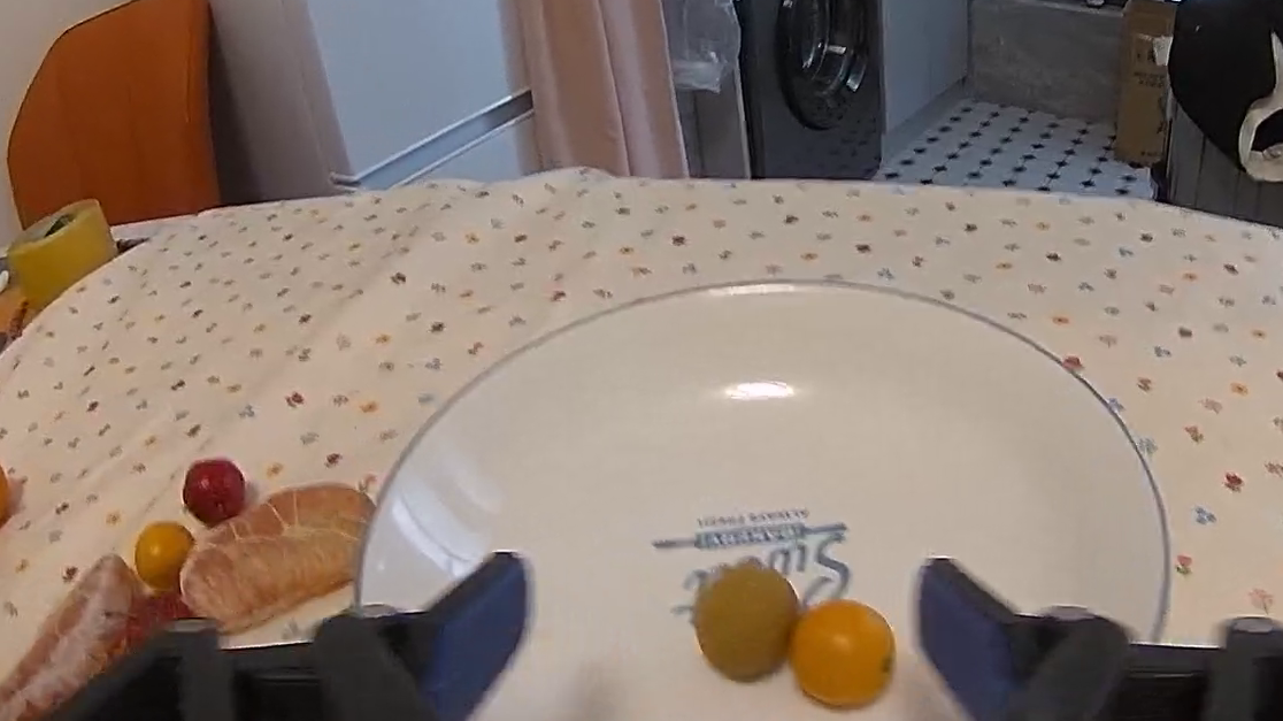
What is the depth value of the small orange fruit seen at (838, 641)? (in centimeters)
19.0 centimeters
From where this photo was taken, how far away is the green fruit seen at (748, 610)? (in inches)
7.9 inches
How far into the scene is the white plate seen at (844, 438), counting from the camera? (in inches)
10.5 inches
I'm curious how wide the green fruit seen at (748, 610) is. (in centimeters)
2.5 centimeters
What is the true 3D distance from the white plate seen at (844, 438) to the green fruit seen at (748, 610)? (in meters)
0.083 meters
